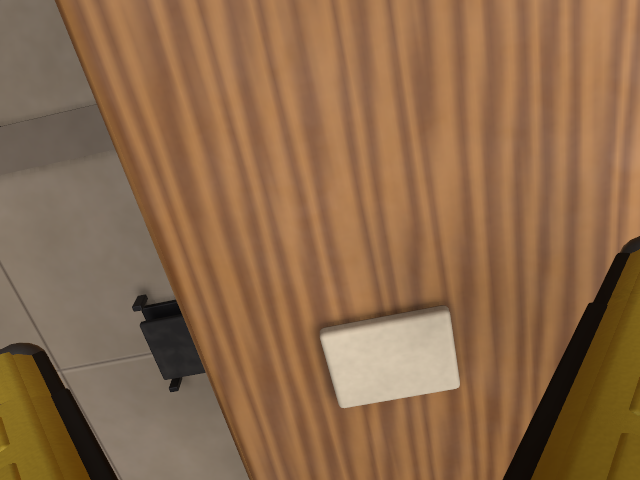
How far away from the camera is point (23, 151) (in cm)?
119.7

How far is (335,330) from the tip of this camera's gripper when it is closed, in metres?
0.263

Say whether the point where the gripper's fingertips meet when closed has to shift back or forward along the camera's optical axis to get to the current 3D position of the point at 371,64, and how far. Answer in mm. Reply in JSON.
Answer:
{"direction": "forward", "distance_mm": 188}

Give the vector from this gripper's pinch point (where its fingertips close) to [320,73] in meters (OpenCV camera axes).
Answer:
(-0.002, -0.116, 0.190)

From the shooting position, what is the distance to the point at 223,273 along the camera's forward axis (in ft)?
1.197

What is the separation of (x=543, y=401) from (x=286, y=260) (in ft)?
0.955

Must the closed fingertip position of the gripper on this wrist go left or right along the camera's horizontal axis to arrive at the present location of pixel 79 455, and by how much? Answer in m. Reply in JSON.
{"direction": "left", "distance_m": 0.038}

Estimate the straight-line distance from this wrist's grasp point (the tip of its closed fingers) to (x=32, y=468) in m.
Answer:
0.058

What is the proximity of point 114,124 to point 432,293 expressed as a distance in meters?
0.228

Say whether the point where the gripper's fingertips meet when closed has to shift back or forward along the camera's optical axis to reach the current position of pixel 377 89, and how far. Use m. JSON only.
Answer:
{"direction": "forward", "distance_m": 0.195}

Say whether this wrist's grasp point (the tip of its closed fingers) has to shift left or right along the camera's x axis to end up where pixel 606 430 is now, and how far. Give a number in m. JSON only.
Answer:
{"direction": "right", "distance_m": 0.032}

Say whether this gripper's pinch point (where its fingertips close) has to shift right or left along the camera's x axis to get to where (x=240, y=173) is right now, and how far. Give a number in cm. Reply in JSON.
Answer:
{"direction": "left", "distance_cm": 5.0}

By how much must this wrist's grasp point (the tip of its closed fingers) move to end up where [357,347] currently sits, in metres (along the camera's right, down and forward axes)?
(0.024, 0.050, 0.262)

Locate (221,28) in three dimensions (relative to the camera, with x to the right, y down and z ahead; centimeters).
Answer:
(-5.3, -11.4, 29.5)

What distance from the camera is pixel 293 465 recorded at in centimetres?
44.8

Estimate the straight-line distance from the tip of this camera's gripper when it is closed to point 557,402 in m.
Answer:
0.052

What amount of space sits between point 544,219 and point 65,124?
3.591ft

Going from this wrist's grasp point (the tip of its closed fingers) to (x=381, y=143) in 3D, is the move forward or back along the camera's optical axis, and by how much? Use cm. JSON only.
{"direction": "forward", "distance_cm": 20.9}

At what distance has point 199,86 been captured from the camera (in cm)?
30.9

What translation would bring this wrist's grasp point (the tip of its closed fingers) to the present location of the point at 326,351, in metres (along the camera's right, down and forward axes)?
(0.002, 0.054, 0.264)
